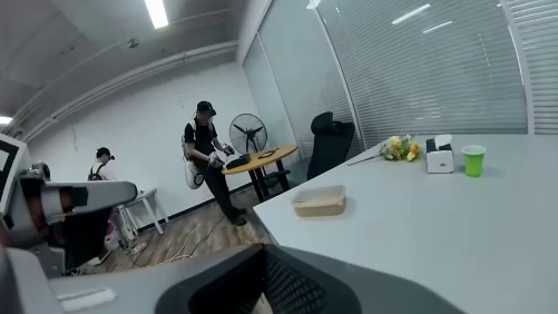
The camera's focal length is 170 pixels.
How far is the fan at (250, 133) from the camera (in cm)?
306.0
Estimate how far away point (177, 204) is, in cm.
300.0
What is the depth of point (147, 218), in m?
2.82
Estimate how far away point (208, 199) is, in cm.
312.0
